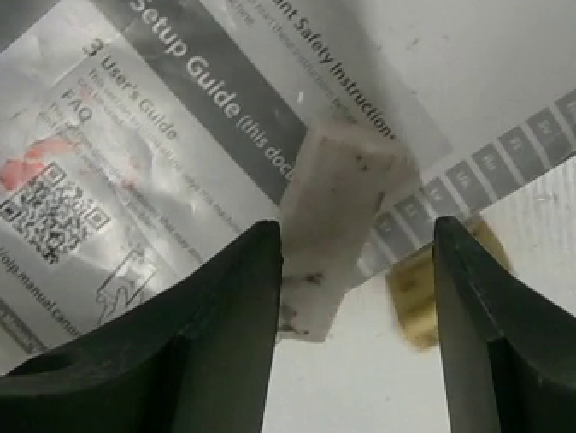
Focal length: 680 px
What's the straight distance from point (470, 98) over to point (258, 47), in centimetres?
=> 4.9 centimetres or so.
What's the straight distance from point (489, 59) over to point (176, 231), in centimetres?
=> 8.6 centimetres or so.
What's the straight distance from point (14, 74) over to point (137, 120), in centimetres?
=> 2.9 centimetres or so.
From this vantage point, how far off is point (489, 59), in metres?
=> Maybe 0.144 metres.
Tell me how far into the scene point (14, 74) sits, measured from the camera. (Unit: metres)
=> Roughly 0.159 metres from the viewpoint.
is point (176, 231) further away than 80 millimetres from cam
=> Yes.
